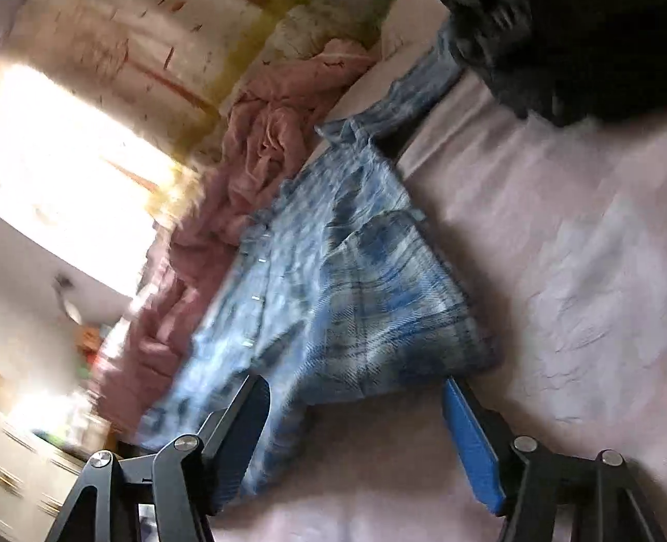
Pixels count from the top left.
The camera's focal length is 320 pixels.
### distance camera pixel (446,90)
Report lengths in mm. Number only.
279

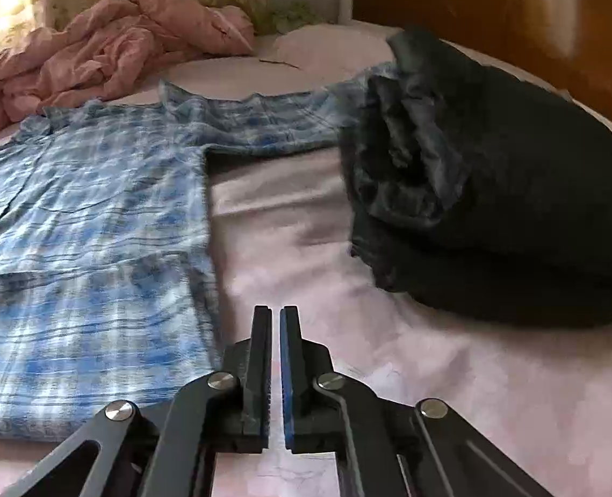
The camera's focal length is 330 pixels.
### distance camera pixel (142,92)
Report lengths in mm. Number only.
549

